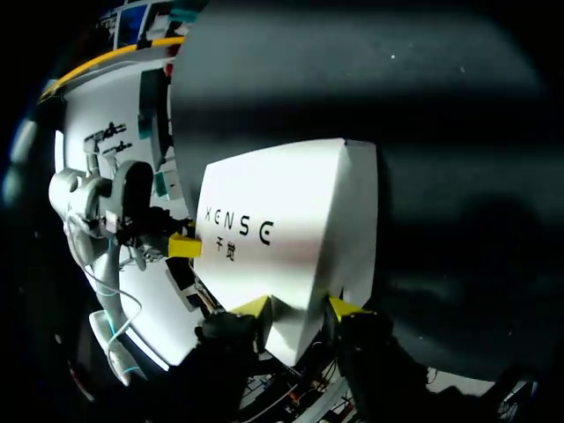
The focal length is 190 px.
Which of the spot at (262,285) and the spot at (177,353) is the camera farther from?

spot at (177,353)

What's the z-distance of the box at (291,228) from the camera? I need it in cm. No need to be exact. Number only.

10

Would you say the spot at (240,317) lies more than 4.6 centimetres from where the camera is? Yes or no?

yes

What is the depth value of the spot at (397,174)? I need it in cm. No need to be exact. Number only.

11

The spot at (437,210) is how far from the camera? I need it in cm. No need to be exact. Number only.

10

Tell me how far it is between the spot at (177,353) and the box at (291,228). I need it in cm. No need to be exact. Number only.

446

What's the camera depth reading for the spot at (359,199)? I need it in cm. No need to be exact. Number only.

10

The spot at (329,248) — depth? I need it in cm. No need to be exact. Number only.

10

